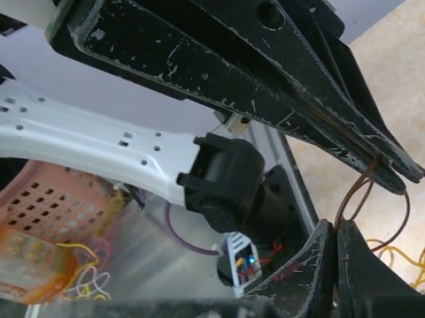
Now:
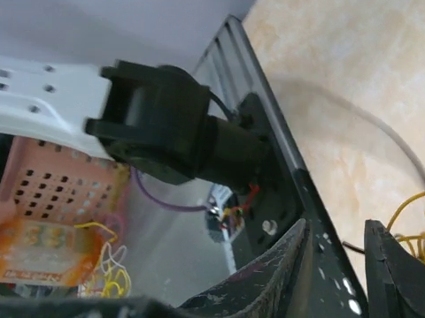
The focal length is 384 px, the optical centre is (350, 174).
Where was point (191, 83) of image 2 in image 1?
[256, 154]
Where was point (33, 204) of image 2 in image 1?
[22, 215]
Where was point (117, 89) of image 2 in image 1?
[203, 153]
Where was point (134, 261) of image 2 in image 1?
[118, 289]
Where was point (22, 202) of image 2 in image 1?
[13, 211]
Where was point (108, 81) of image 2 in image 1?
[198, 147]
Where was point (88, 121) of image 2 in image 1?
[180, 174]
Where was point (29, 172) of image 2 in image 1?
[35, 185]
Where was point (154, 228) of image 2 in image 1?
[150, 261]
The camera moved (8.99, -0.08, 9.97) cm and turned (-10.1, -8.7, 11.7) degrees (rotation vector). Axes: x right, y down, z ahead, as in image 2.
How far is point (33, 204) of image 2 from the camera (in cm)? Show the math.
Same point in image 1: (22, 215)
Lens distortion: too large to triangulate
Depth by eye: about 63.1 cm
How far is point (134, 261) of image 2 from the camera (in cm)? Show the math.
Same point in image 1: (118, 289)
Lens distortion: small
With the camera's turn undone = (118, 289) rotated by (10.1, 8.7, -11.7) degrees = (217, 247)
Disparity in x = 217 - 134 = 83 px
Pixels from centre = 217 - 350 = -133 px
Depth = (focal length * move right - pixels from centre * move ahead) / disparity = (384 * 8.99 - (-133) * 9.97) / 83 = (3452.16 - (-1326.01)) / 83 = 4778.17 / 83 = 57.6 cm
